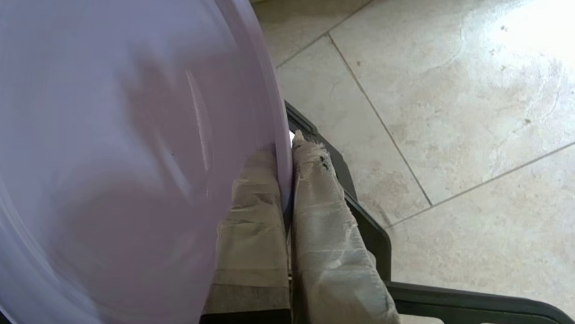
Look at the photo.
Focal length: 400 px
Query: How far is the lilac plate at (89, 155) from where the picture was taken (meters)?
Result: 0.17
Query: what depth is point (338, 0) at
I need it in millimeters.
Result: 630
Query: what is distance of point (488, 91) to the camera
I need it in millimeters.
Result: 615
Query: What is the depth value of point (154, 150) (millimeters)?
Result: 166
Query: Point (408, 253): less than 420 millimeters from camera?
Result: no
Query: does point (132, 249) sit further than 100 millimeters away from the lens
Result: yes
